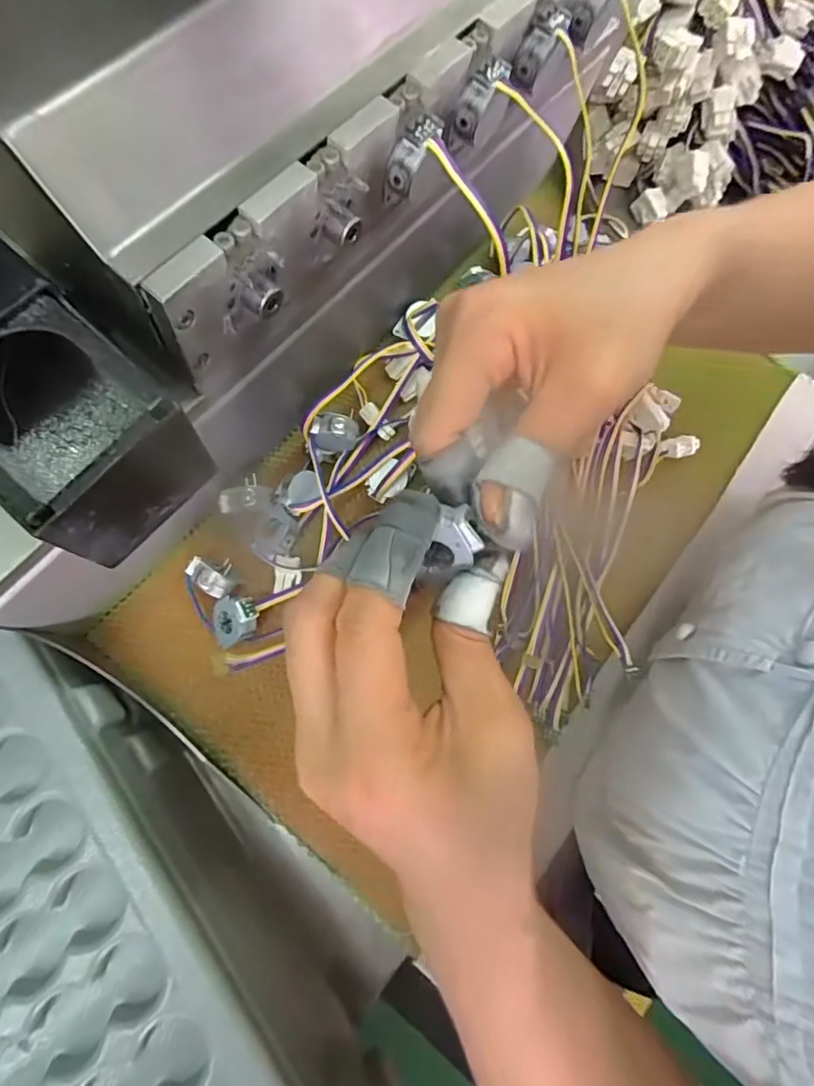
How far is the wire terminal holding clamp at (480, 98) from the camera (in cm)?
22.1
